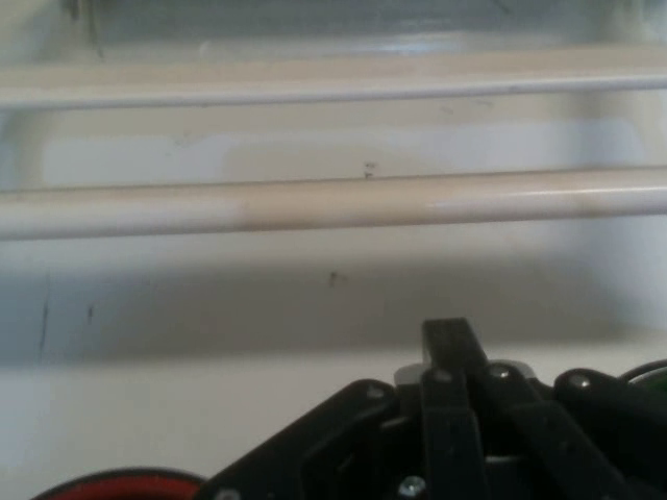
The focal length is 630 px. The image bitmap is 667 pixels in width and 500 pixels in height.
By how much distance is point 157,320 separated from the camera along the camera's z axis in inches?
13.05

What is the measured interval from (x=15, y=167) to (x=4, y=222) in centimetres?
19.1

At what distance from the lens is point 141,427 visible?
30.7 centimetres

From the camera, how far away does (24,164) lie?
1.231ft

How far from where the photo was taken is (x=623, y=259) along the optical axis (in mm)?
350

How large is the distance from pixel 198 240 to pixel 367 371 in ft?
0.389

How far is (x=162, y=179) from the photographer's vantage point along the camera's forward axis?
37.1cm

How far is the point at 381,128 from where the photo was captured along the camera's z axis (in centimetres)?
38.8

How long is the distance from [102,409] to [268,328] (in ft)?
0.292

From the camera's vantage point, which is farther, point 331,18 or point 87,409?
point 331,18

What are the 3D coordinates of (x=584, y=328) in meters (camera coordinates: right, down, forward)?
(0.130, 0.042, 0.331)

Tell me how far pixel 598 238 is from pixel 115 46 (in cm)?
32.4

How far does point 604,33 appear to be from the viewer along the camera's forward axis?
0.422m

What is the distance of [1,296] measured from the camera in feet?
1.105

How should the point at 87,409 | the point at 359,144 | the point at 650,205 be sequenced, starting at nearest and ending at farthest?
the point at 650,205 < the point at 87,409 < the point at 359,144

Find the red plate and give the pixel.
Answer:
(124, 485)

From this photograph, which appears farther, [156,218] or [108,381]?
[108,381]

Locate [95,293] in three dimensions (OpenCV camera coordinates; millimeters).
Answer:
(-127, 24, 338)
